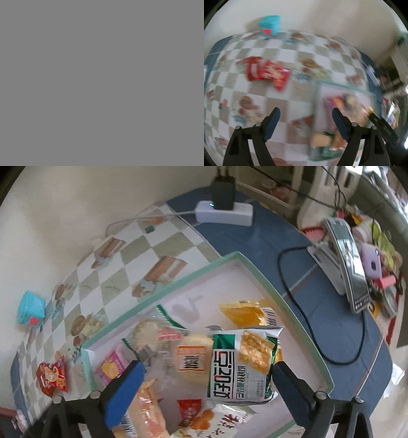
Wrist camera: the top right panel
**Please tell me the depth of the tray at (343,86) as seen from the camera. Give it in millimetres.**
It's roughly 238 millimetres from the lens.

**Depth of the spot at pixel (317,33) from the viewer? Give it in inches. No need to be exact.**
It's about 13 inches away.

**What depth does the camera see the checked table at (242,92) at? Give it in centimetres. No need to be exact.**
About 19 centimetres.

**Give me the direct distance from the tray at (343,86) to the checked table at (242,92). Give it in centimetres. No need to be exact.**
Around 33 centimetres, point to point.

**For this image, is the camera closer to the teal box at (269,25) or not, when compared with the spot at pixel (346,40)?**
Yes

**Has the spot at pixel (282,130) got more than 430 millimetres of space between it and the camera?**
No

